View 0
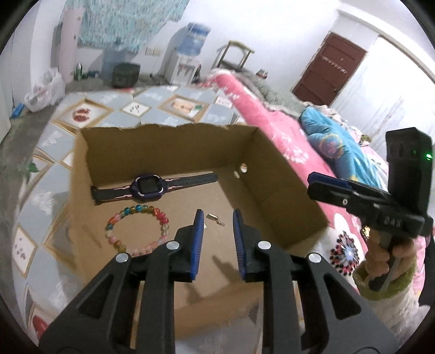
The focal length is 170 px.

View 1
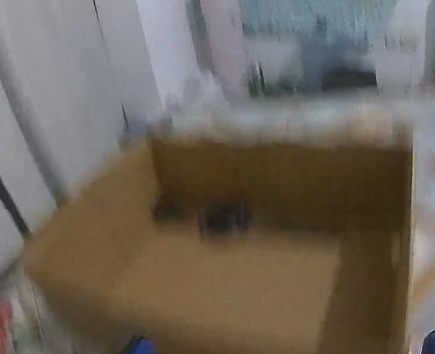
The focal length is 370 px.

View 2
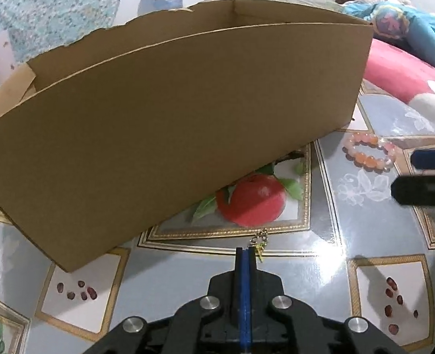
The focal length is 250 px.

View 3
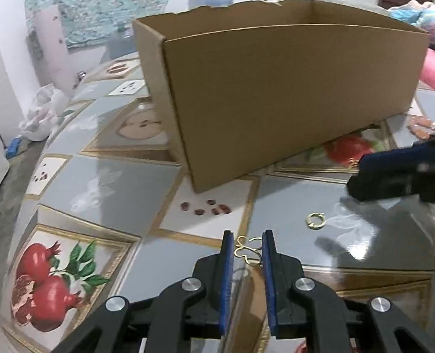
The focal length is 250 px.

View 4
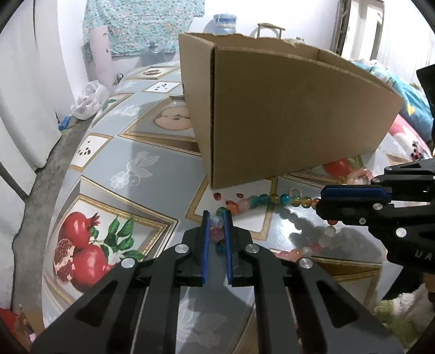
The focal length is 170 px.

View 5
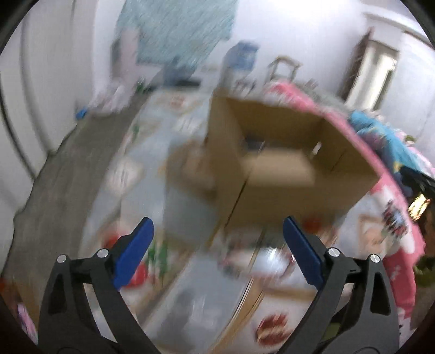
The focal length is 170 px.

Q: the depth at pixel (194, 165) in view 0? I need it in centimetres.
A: It's about 30.3 cm away.
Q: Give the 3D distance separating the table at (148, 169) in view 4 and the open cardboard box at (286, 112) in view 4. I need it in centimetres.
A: Approximately 13.8 cm.
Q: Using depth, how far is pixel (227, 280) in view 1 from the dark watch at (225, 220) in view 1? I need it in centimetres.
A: Close to 8.3 cm.
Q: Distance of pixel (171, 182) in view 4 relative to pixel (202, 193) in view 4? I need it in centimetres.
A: It's about 3.2 cm.
